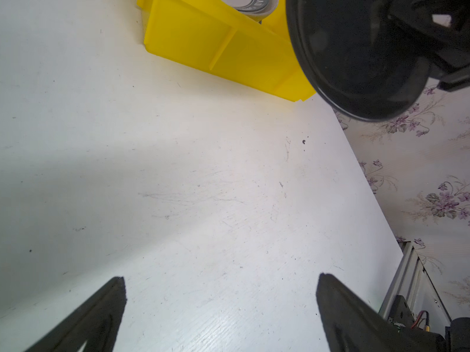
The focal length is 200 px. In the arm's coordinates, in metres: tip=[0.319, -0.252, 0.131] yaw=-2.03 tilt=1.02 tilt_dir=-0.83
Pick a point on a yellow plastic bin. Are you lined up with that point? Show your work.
Yellow plastic bin: pixel (198, 33)
Going straight down, the gripper lands at: (155, 283)
Offset right in the image ≈ -0.001 m
Offset up in the image ≈ 0.266 m
Image right, in the arm's axes = (cos(yaw), sin(yaw)) = (cos(-2.03), sin(-2.03)) = (-0.443, -0.896)
Image up, in the arm's axes = (-sin(yaw), cos(yaw)) = (0.896, -0.443)
Move = offset right × image right + offset up × image up = -0.001 × (-0.443, -0.896) + 0.266 × (0.896, -0.443) = (0.239, -0.117) m
Goal = tip + move = (0.319, -0.252) + (0.239, -0.117) = (0.558, -0.369) m
Length of the move = √(0.239² + (-0.117)²) = 0.266 m
Lined up (within 0.02 m)? 0.266 ≥ 0.02, so no
